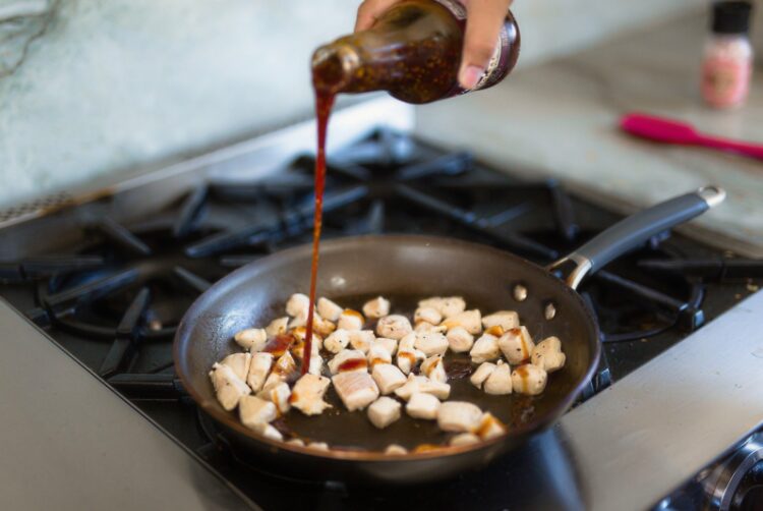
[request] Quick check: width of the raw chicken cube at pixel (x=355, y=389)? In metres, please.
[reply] 0.026 metres
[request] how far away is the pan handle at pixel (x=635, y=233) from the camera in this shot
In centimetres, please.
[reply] 84.5 centimetres
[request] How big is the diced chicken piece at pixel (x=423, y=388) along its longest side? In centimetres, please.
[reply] 3.4 centimetres
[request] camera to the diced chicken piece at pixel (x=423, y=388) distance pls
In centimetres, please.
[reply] 76.3 centimetres
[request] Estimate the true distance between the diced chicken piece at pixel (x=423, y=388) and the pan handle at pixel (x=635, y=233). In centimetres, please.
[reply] 19.9 centimetres
